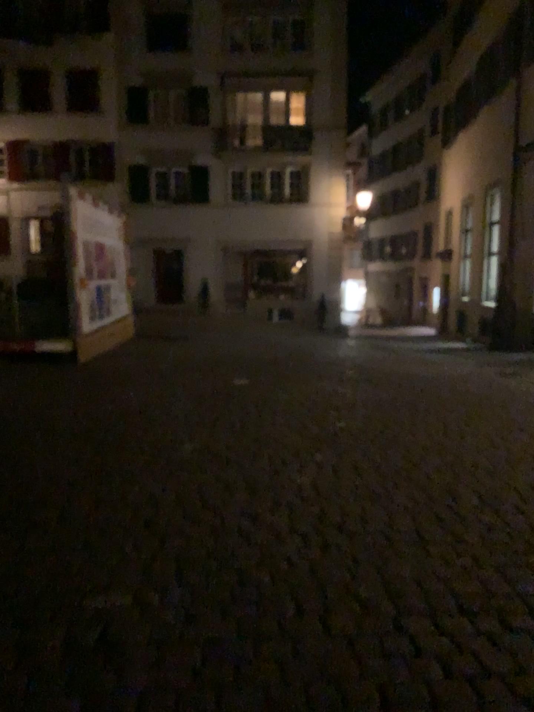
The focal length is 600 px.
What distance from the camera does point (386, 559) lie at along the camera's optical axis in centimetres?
293

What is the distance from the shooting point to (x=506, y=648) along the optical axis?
2.26m

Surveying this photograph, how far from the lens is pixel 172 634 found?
2283mm

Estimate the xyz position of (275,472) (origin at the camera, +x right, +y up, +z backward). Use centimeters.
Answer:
(7, -86, -414)

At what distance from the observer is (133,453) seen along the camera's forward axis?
14.5 ft

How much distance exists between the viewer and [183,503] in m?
3.55

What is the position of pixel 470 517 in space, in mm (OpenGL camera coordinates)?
(1169, -969, -3438)

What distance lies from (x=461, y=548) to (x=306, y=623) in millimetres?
1085

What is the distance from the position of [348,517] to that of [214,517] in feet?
2.48

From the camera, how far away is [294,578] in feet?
8.93

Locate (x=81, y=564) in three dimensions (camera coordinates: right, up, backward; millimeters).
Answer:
(-859, -1004, -2785)

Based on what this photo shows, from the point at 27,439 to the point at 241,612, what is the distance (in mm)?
2799

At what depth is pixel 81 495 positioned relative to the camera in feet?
11.8

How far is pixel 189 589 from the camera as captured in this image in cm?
262

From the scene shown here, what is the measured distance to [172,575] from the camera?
273cm
